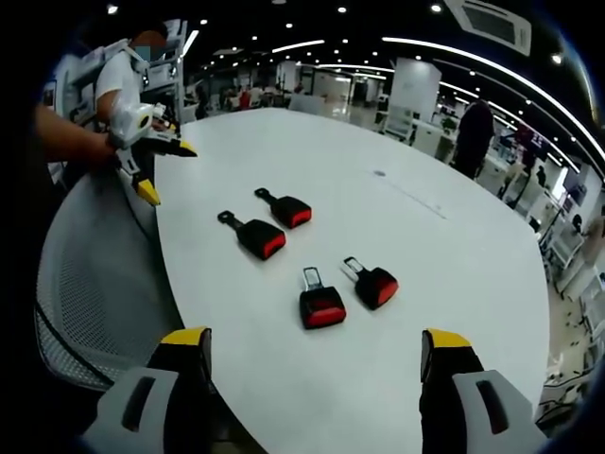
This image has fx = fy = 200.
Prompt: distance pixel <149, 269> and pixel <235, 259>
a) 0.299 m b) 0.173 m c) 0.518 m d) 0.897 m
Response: b) 0.173 m

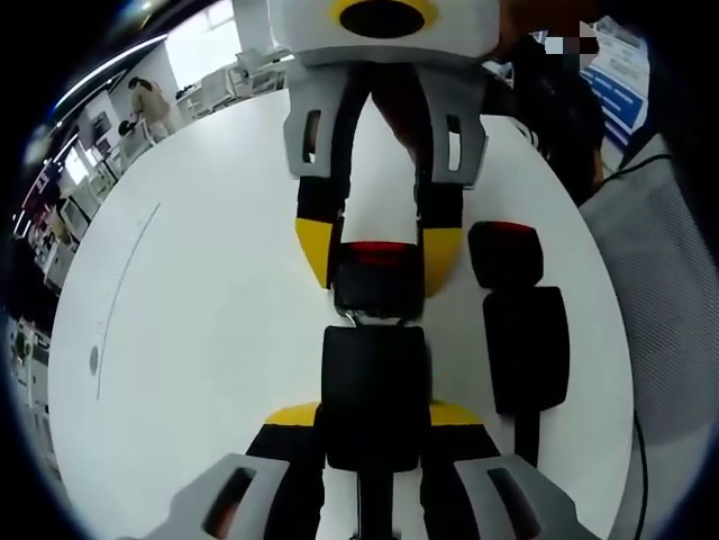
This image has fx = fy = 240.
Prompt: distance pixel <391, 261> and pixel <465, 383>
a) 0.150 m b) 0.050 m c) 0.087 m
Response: c) 0.087 m

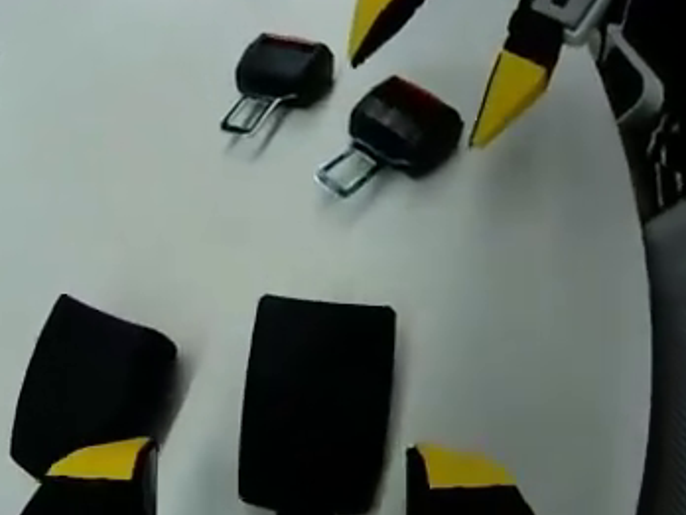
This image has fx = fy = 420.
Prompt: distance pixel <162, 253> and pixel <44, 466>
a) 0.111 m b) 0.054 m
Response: a) 0.111 m

